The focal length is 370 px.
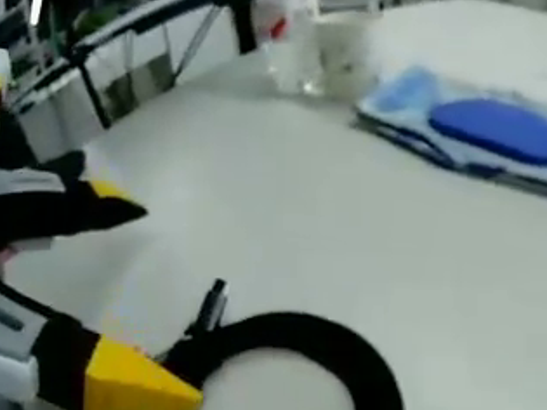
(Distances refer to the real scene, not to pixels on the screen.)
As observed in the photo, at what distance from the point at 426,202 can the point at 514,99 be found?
161 millimetres

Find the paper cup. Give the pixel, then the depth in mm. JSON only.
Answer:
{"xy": [342, 52], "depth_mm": 305}

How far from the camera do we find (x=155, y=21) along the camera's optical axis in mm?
509

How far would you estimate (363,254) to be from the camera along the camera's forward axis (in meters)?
0.185

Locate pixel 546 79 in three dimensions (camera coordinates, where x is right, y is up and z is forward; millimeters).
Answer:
(297, 170, 330)

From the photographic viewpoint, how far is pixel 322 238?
0.203 m

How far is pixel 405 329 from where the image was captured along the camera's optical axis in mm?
145

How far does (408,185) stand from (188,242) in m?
0.145

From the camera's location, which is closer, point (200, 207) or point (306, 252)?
point (306, 252)

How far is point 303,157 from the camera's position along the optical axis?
0.909 feet

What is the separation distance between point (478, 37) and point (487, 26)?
0.107 meters

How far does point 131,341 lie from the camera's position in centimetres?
18.7

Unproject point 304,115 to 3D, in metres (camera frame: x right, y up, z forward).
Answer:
(0.025, 0.083, 0.338)

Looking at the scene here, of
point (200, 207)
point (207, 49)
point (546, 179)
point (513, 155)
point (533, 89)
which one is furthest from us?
point (207, 49)

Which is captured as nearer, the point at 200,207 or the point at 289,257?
the point at 289,257

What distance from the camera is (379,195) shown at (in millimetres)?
220

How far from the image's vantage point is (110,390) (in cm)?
10.8

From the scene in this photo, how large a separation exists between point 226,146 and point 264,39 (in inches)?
5.04
